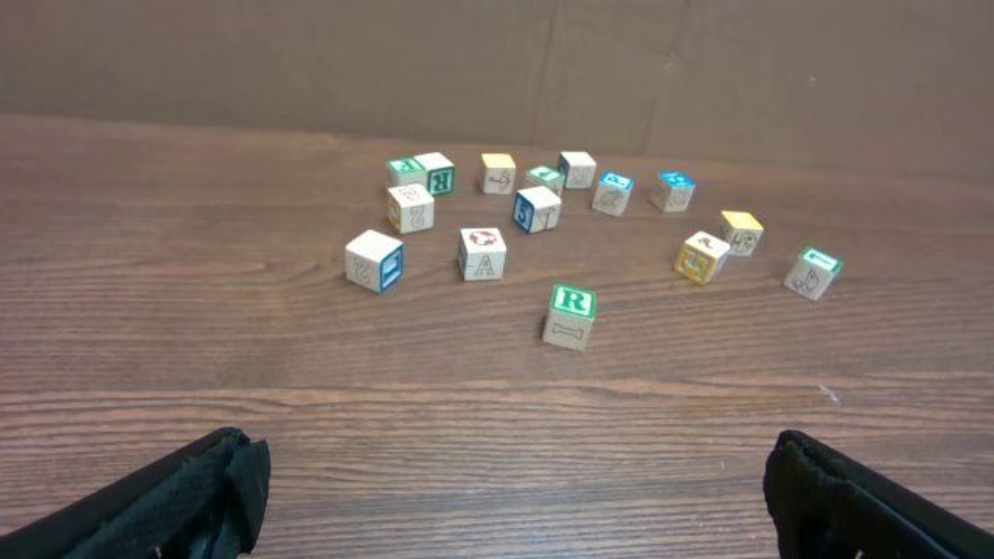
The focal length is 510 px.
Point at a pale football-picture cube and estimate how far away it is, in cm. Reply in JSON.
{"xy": [375, 250], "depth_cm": 35.7}
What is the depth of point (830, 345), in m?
0.386
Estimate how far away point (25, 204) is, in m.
0.399
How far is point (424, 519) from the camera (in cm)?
24.1
